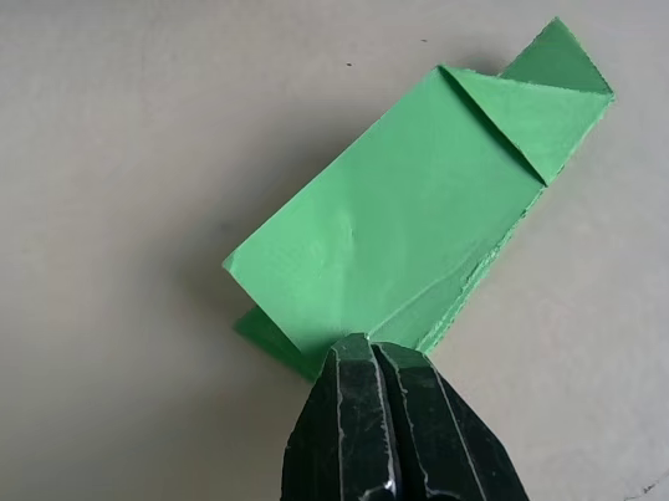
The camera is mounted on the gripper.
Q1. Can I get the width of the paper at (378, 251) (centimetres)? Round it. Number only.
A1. 4

